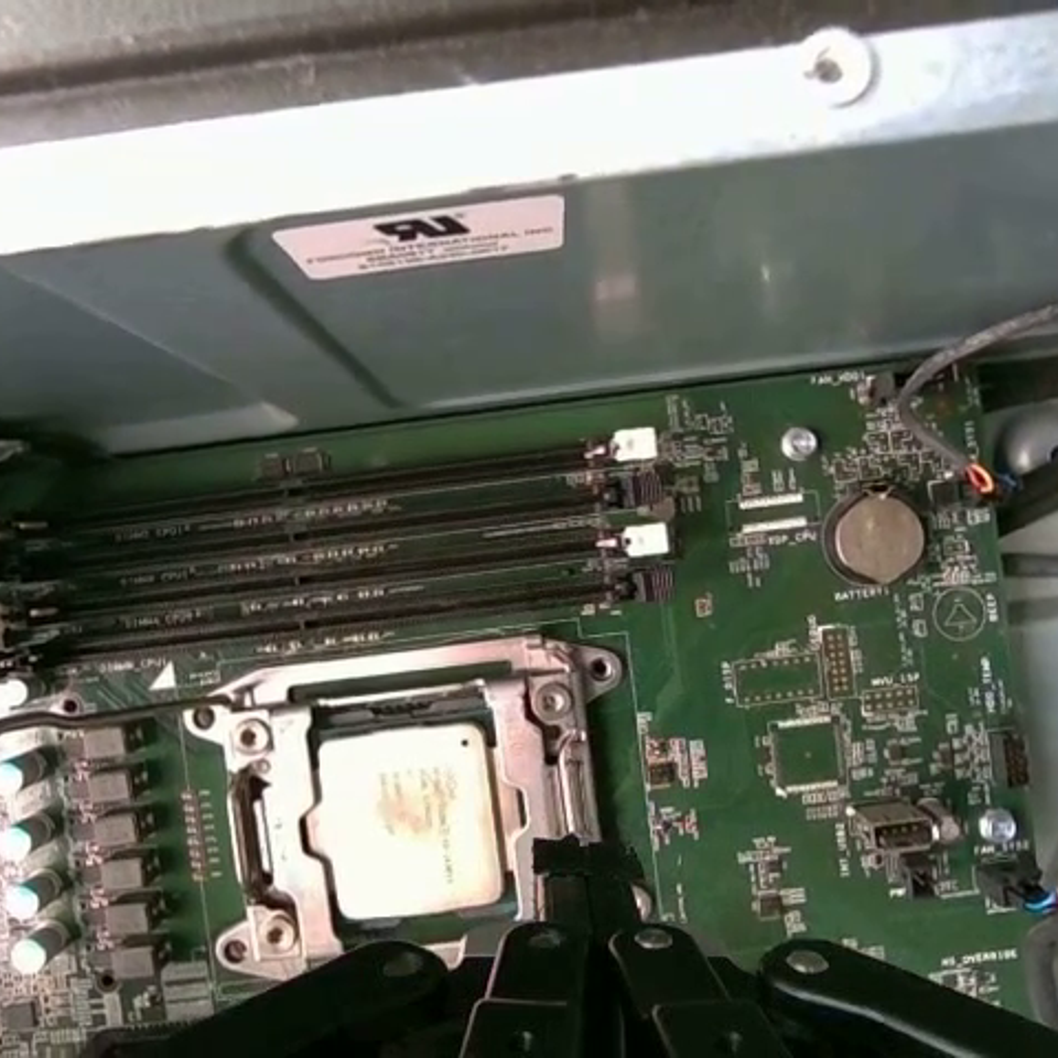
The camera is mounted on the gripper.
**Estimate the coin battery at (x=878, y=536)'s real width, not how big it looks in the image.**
23 mm

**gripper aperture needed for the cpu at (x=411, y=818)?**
44 mm

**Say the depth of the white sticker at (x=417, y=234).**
93 mm

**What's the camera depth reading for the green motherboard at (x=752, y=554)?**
204 mm

